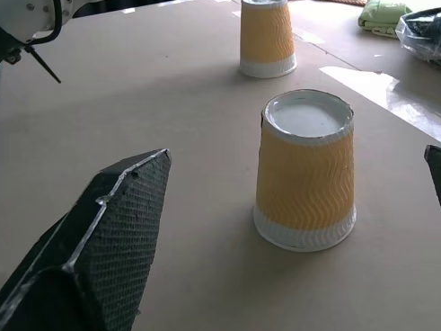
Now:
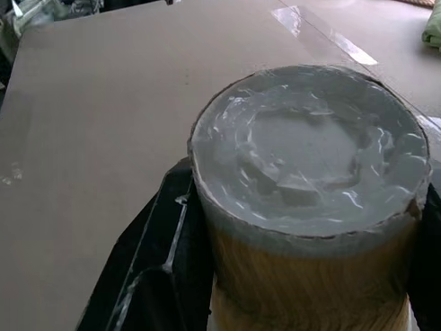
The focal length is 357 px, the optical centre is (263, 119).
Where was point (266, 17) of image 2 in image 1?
[229, 16]
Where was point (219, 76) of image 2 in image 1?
[192, 54]
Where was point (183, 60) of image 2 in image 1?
[159, 45]
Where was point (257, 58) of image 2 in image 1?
[223, 42]
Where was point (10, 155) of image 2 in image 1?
[7, 113]
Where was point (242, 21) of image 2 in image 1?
[208, 19]
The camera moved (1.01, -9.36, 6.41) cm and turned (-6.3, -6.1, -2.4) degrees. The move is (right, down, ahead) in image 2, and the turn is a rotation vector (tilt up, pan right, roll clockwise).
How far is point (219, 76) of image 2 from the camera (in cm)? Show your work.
Same point in image 1: (192, 54)
Lens distortion: small
Without the rotation = (192, 54) rotated by (6.3, 6.1, 2.4) degrees = (233, 12)
Disparity in y = 12 − 76 = -64 px
Pixels from centre = 12 − 119 = -107 px
Depth = (focal length × move down − pixels from centre × move ahead) ÷ disparity = (357 × (-9.36) − (-107) × 6.41) ÷ (-64) = (-3341.52 − (-685.87)) ÷ (-64) = -2655.65 ÷ (-64) = 41.5 cm
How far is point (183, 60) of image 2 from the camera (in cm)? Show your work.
Same point in image 1: (159, 45)
Lens distortion: small
Without the rotation = (159, 45) rotated by (6.3, 6.1, 2.4) degrees = (201, 2)
Disparity in y = 2 − 60 = -58 px
Pixels from centre = 2 − 119 = -117 px
Depth = (focal length × move down − pixels from centre × move ahead) ÷ disparity = (357 × (-9.36) − (-117) × 6.41) ÷ (-58) = (-3341.52 − (-749.97)) ÷ (-58) = -2591.55 ÷ (-58) = 44.7 cm
